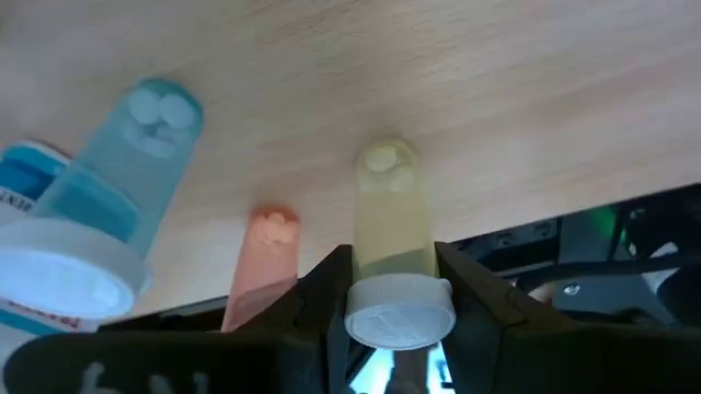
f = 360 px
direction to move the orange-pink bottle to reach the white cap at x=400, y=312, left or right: right
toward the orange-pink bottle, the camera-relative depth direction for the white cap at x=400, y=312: farther
